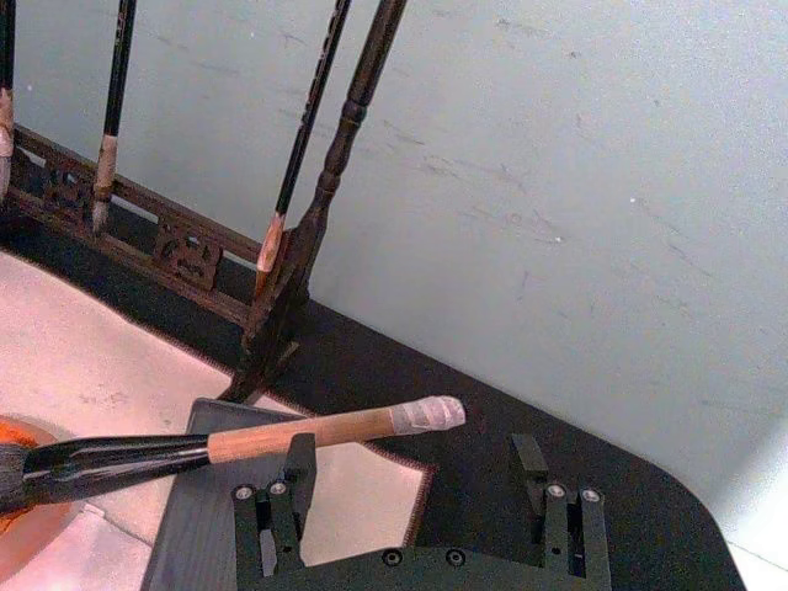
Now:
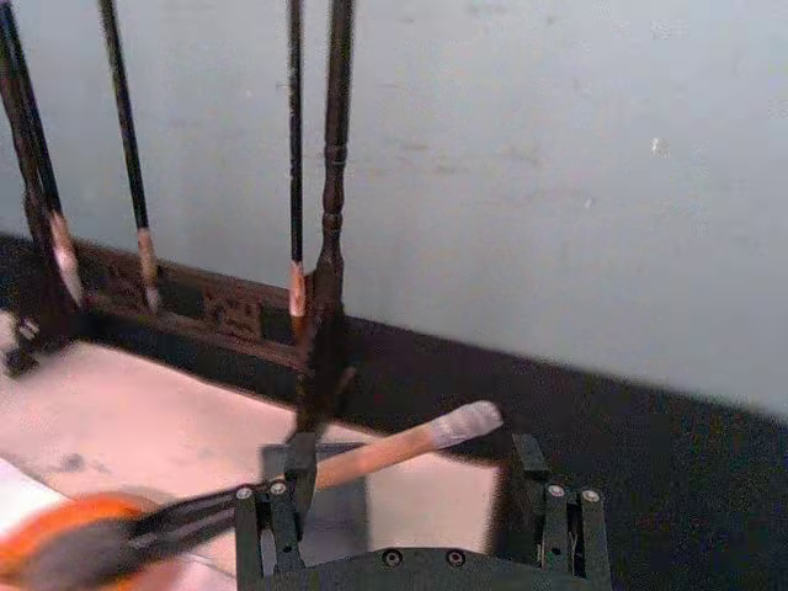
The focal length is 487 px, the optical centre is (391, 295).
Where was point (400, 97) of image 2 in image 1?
[410, 86]
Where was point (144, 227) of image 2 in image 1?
[112, 132]
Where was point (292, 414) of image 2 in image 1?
[223, 375]
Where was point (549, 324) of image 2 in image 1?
[492, 345]
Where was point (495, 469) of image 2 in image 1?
[421, 471]
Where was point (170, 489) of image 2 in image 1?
[70, 426]
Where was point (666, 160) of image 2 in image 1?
[639, 217]
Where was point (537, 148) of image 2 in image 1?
[527, 173]
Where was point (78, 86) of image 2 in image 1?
out of view
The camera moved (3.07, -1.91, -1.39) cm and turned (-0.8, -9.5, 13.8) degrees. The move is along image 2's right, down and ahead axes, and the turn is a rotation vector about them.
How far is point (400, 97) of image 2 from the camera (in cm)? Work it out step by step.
In image 1: (410, 86)
Lens distortion: small
With the camera's turn undone = (410, 86) rotated by (0.8, 9.5, -13.8) degrees = (439, 67)
Disparity in x = 439 - 400 = 39 px
Pixels from centre = 439 - 391 = 48 px
Depth = (focal length * move right - pixels from centre * move ahead) / disparity = (487 * 3.07 - 48 * (-1.39)) / 39 = (1495.09 - (-66.72)) / 39 = 1561.81 / 39 = 40.0 cm
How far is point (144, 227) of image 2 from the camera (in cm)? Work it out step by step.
In image 1: (112, 132)
Lens distortion: small
With the camera's turn undone = (112, 132) rotated by (0.8, 9.5, -13.8) degrees = (181, 195)
Disparity in x = 181 - 144 = 37 px
Pixels from centre = 181 - 391 = -210 px
Depth = (focal length * move right - pixels from centre * move ahead) / disparity = (487 * 3.07 - (-210) * (-1.39)) / 37 = (1495.09 - 291.9) / 37 = 1203.19 / 37 = 32.5 cm
